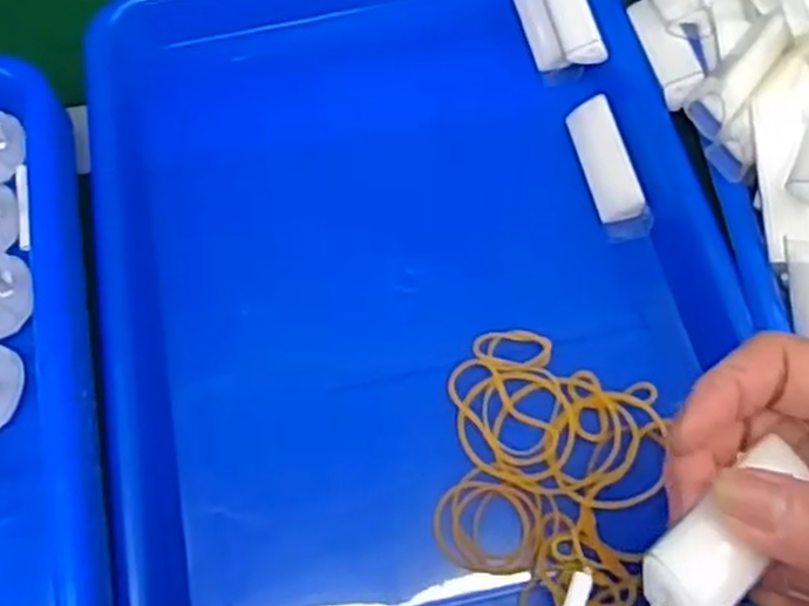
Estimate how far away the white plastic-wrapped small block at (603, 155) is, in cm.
38.2
